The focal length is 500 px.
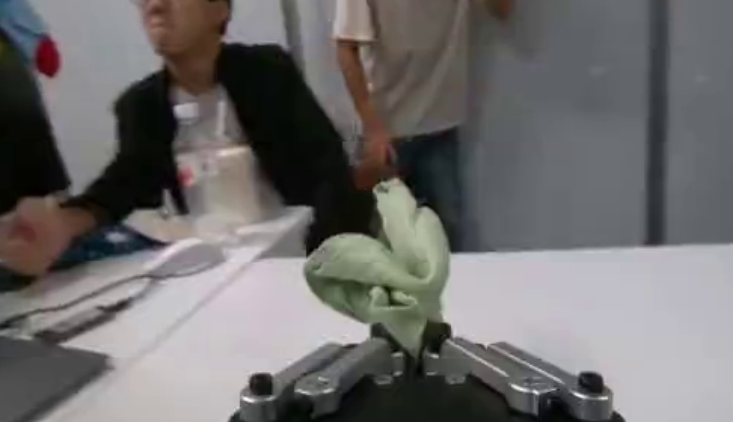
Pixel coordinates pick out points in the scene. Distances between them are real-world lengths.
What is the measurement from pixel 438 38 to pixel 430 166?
45.2 centimetres

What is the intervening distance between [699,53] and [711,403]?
167.3 centimetres

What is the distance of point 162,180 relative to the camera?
0.961 meters

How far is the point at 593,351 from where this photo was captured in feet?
1.304

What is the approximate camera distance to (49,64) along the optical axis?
0.909 m

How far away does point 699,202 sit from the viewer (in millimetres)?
1708

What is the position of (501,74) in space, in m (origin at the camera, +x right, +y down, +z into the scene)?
(0.485, -0.490, 1.770)

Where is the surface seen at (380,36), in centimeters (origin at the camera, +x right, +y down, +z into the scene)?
(4.4, -52.3, 149.0)

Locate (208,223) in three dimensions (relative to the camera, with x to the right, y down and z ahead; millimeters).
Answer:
(-246, 20, 785)

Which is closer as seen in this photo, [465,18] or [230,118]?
[230,118]

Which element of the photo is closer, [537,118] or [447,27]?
[447,27]

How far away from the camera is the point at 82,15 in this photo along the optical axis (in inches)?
83.31

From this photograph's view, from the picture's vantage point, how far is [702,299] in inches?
17.92

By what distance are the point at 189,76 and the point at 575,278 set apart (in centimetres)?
77.7

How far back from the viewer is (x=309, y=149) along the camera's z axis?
101.5 cm

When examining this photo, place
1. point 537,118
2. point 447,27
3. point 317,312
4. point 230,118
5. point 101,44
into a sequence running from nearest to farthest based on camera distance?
point 317,312, point 230,118, point 447,27, point 537,118, point 101,44

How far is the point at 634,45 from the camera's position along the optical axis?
164.5 centimetres

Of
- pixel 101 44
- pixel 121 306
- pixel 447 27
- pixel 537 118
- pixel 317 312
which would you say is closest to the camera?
pixel 317 312

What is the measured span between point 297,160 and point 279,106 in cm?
11.3

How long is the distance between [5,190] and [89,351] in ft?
1.697

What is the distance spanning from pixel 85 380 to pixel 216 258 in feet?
0.973

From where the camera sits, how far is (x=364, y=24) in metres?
1.444

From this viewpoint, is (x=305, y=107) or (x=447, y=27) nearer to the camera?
(x=305, y=107)
